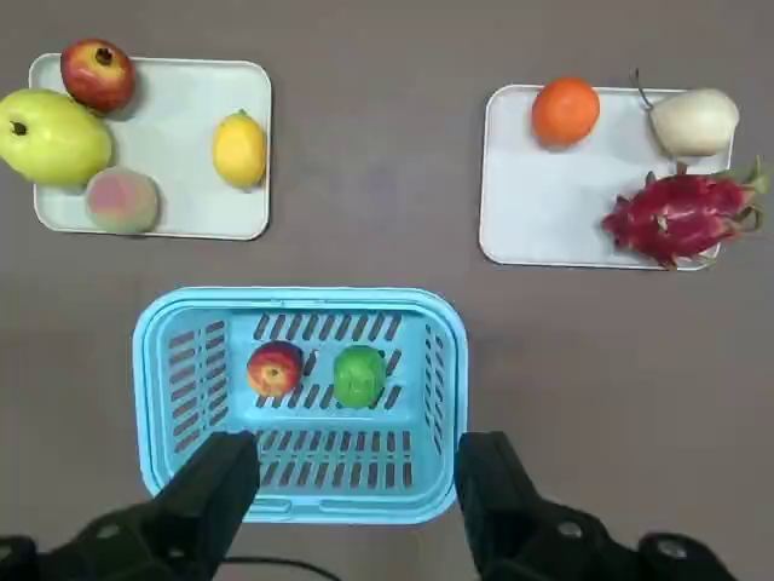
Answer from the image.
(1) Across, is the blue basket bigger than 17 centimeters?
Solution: Yes
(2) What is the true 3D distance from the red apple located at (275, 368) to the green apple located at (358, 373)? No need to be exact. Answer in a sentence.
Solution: The Euclidean distance from the red apple located at (275, 368) to the green apple located at (358, 373) measures 10 centimeters.
